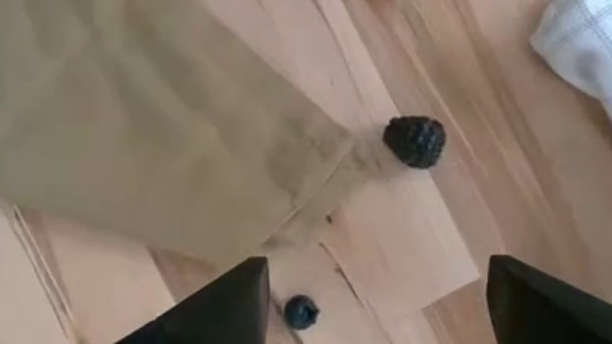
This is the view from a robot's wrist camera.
distance from camera to the surface at 251,137?
Roughly 228mm.
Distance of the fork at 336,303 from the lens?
Can't see any fork.
what's the real distance the blackberry at 415,143 to the surface at 586,177
Roughly 89mm.
what depth is the surface at 96,246 at
Roughly 234mm.
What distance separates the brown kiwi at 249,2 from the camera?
Not in this picture.
